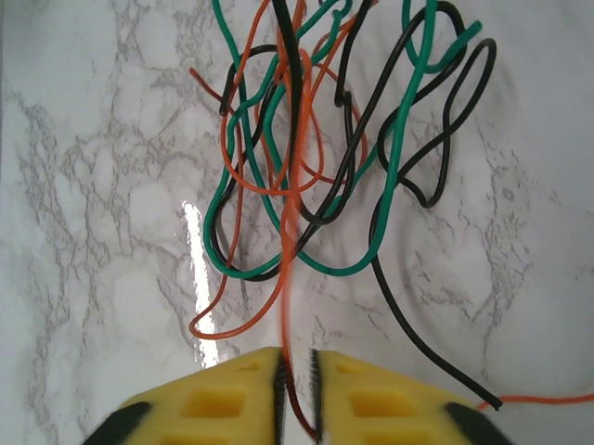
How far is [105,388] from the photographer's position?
156 millimetres

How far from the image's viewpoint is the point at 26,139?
0.191m

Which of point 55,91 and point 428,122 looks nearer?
point 428,122

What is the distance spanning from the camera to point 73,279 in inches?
6.67

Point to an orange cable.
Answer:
[285, 262]

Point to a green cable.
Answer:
(390,185)

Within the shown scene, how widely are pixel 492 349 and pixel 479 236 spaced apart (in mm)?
43

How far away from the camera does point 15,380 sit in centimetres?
16.3

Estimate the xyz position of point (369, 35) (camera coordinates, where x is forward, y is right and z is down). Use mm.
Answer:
(172, 34, -90)

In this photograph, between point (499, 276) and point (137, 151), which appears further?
point (137, 151)

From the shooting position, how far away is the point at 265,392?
6.8 cm

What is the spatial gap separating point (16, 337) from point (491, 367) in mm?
204

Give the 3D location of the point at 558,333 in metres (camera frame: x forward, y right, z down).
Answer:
(0.134, 0.096, 0.040)

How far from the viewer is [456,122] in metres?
0.154

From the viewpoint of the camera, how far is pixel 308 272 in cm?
15.3

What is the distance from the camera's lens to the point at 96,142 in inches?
7.23

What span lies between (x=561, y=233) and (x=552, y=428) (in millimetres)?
71

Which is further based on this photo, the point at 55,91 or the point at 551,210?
the point at 55,91

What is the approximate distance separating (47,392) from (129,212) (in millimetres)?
86
